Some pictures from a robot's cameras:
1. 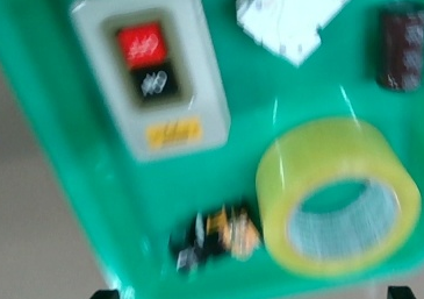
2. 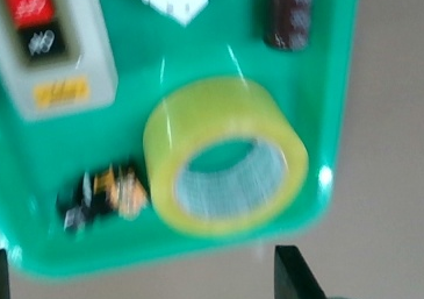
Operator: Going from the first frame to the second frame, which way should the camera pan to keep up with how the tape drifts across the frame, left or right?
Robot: left
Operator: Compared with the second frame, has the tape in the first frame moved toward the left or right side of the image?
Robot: right
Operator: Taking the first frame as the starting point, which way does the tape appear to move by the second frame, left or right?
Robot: left
